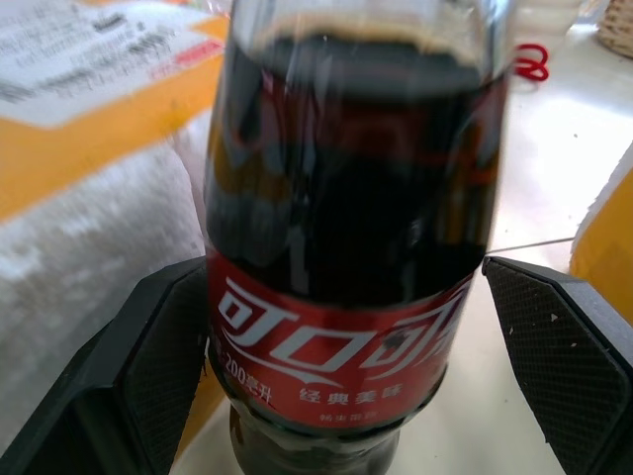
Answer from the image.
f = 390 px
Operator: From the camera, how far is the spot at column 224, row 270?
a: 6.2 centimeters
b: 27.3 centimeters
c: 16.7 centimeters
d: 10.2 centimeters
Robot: a
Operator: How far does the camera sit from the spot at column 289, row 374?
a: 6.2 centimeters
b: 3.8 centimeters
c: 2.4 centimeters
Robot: a
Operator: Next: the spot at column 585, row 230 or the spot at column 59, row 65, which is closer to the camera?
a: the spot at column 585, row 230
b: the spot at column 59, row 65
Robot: b
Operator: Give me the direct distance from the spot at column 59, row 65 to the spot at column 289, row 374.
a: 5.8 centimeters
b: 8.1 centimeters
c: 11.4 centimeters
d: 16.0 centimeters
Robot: c
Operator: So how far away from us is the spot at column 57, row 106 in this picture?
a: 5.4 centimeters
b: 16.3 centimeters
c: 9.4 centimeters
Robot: c
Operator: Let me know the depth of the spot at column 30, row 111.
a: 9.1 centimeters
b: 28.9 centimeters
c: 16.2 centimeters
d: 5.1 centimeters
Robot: a
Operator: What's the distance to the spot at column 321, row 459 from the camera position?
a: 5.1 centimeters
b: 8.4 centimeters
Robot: b
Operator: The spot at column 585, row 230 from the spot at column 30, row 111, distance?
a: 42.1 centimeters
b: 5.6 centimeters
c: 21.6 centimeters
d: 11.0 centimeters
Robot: c
